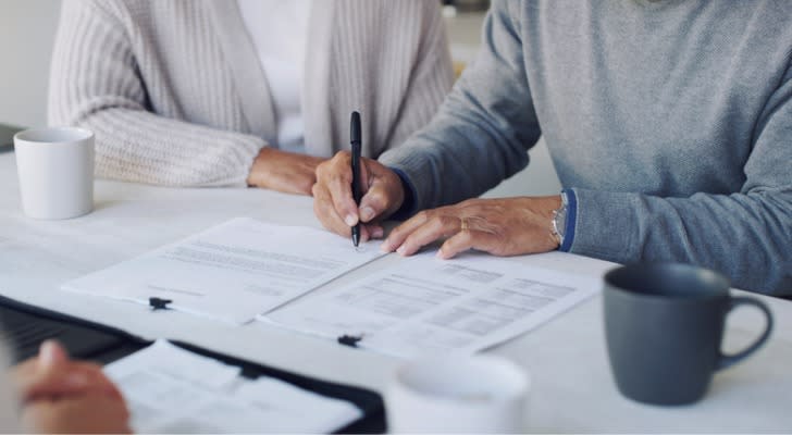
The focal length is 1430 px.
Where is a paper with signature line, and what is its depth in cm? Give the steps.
Pixel: (232, 270)
Opposite edges: (62, 287), (380, 252)
Apparent size = √((380 − 62)² + (287 − 252)²) = 320 px
Real size ≈ 28.6 cm
Distance = focal length × real size / apparent size = 1430 × 28.6 / 320 = 127.8 cm
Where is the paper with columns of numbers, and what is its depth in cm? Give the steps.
Pixel: (436, 303)
Opposite edges: (263, 320), (596, 290)
Apparent size = √((596 − 263)² + (320 − 290)²) = 334 px
Real size ≈ 27.9 cm
Distance = focal length × real size / apparent size = 1430 × 27.9 / 334 = 119.5 cm
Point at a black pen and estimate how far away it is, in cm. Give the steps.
Pixel: (356, 169)
Opposite edges: (355, 112), (356, 246)
Apparent size = √((356 − 355)² + (246 − 112)²) = 134 px
Real size ≈ 13.2 cm
Distance = focal length × real size / apparent size = 1430 × 13.2 / 134 = 140.9 cm
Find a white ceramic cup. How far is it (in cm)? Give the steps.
Pixel: (56, 172)
Opposite edges: (50, 127), (61, 218)
Apparent size = √((61 − 50)² + (218 − 127)²) = 92 px
Real size ≈ 9.2 cm
Distance = focal length × real size / apparent size = 1430 × 9.2 / 92 = 143.0 cm
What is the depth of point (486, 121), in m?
1.68
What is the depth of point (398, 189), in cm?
148.3
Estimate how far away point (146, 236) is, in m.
1.40
